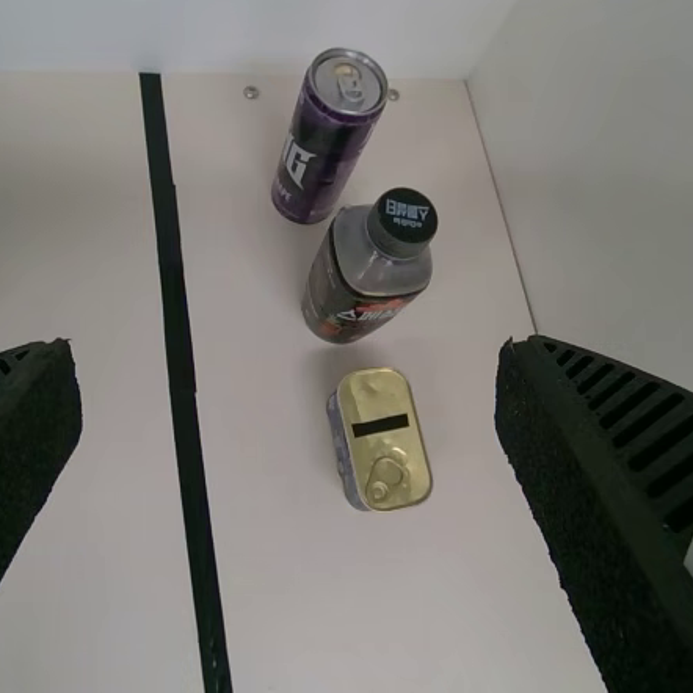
Before I pick it up, is the can at x=342, y=93 wider than 8.1 centimeters? Return a boolean.
false
depth of the can at x=342, y=93
Measure in cm. Roughly is fine.
Its depth is about 40 centimeters.
